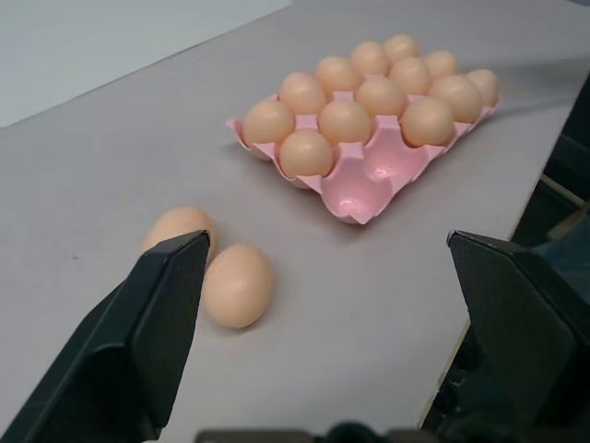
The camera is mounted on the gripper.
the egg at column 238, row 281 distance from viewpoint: 18.6 cm
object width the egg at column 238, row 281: 4.3 cm
